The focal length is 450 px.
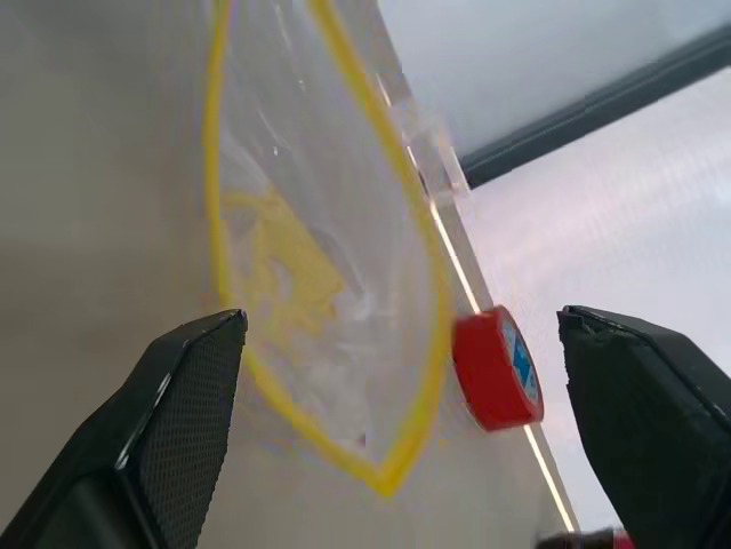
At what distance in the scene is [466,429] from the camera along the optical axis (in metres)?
0.354

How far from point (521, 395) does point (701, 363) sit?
0.330 metres

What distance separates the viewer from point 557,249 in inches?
28.79

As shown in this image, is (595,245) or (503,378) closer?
(503,378)

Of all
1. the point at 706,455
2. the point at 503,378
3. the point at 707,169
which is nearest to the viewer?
the point at 706,455

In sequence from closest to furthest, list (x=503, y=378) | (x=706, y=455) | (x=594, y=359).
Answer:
(x=706, y=455), (x=594, y=359), (x=503, y=378)

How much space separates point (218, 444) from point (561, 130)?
2.582 feet

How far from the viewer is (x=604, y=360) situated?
0.079m

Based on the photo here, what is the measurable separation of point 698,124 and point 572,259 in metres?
0.261

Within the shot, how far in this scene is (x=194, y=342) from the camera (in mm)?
75

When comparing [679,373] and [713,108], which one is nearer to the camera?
[679,373]

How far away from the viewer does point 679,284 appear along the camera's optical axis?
649mm

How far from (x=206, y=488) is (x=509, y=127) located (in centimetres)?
80.6

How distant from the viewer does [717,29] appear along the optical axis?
65.4 centimetres

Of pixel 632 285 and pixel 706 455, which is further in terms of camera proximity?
pixel 632 285

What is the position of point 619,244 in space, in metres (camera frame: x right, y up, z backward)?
(0.404, 0.048, -0.690)

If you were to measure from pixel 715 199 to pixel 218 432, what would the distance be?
787 mm

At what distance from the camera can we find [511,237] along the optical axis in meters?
0.768

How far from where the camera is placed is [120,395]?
6.4cm

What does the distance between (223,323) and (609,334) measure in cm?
7.1

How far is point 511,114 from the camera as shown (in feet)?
2.520

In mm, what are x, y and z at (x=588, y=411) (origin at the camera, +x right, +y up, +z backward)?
(44, -26, -86)

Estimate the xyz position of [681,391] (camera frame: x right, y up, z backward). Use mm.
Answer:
(45, -16, -62)
